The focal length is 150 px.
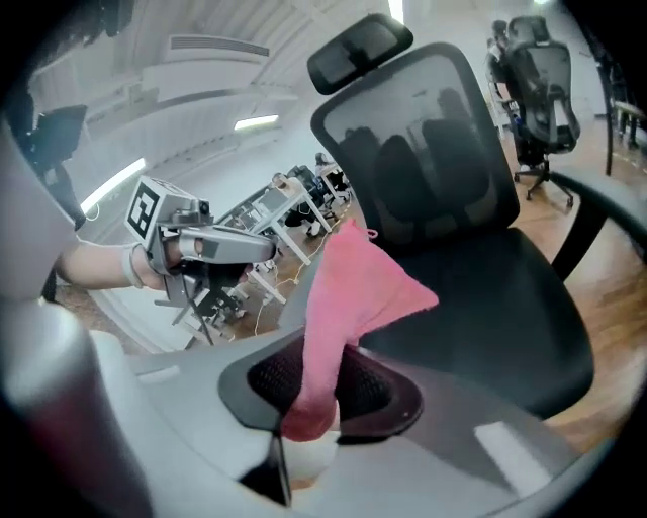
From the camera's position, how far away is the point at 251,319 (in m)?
1.693

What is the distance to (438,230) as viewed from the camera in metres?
0.366

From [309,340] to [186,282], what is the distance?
18.5 cm

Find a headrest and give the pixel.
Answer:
(359,51)

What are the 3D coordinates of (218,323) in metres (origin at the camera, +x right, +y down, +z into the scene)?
(-1.698, 1.061, 2.067)

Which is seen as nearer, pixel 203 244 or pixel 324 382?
pixel 324 382

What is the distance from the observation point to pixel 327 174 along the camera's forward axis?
2.732 m

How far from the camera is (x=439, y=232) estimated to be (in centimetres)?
36.8

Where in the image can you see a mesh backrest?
[426,133]

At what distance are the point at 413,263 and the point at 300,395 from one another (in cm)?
44.2

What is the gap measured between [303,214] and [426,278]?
83.90 inches

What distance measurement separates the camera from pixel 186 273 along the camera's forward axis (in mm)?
158

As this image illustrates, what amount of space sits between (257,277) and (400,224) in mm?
1321

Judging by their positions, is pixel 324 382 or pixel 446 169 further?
pixel 446 169

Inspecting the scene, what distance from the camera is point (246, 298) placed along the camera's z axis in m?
2.190

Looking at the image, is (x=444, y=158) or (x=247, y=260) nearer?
(x=247, y=260)

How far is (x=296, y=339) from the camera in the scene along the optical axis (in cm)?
8.1

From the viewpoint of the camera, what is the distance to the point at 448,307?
0.867 ft

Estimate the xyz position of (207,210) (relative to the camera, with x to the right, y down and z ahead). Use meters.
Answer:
(-0.160, -0.064, 0.175)
